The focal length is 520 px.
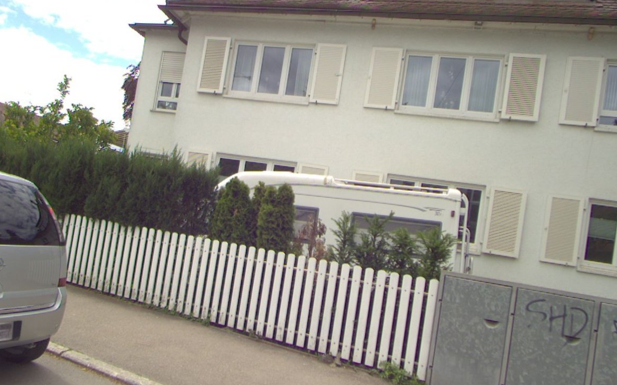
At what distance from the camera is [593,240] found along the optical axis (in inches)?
461

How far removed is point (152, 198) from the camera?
23.9 ft

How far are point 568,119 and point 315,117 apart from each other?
5.53 m

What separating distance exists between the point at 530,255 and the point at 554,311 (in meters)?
7.19

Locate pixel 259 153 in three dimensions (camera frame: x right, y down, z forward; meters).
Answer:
(-1.25, -0.94, 13.22)

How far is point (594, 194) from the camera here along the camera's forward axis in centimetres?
1159

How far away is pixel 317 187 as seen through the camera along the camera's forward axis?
9.38 metres

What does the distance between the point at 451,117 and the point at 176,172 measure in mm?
7325

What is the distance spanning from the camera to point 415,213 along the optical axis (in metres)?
8.94

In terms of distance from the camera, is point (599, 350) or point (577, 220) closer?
point (599, 350)

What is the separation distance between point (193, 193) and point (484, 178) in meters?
7.32

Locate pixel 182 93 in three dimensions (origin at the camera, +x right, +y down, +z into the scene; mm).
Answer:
(-3384, -2542, 13857)

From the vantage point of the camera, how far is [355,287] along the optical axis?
5855 mm

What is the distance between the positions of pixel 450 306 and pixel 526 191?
24.0 ft

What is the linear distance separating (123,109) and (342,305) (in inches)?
1415

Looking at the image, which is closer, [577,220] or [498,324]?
[498,324]

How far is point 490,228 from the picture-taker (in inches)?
465

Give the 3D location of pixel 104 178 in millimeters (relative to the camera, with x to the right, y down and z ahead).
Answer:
(-3114, -209, 7776)

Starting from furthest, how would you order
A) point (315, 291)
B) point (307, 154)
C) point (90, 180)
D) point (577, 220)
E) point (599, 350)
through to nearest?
1. point (307, 154)
2. point (577, 220)
3. point (90, 180)
4. point (315, 291)
5. point (599, 350)

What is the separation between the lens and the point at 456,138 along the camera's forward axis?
40.3ft

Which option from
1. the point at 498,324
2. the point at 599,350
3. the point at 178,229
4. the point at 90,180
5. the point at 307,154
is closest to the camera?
the point at 599,350

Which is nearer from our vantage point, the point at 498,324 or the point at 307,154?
the point at 498,324

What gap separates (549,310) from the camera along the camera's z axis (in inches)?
196
